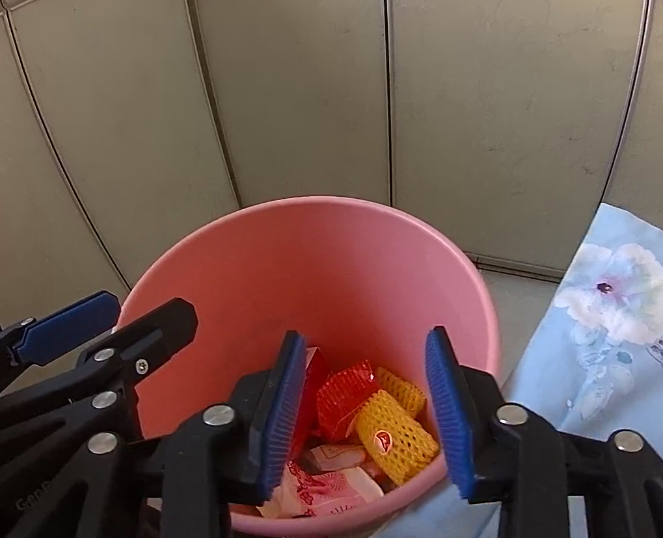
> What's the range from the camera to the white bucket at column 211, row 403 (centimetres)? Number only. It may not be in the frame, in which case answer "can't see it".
can't see it
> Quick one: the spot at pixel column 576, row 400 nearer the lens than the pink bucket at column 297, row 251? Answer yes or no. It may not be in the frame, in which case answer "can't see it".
Yes.
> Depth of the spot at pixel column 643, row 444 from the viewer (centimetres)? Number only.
5.9
